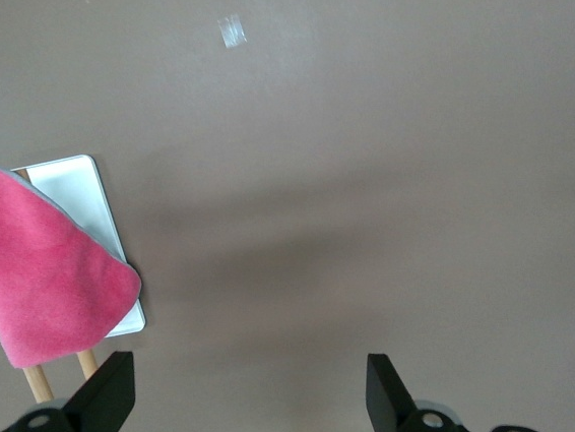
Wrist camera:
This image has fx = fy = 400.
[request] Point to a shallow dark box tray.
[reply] no shallow dark box tray visible
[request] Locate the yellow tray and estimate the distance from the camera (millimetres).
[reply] not found
[request] camera to the magenta-red cloth distance pls
Measure in millimetres.
[reply] 377 millimetres
[request] depth of the small white tray
Measure in millimetres.
[reply] 472 millimetres
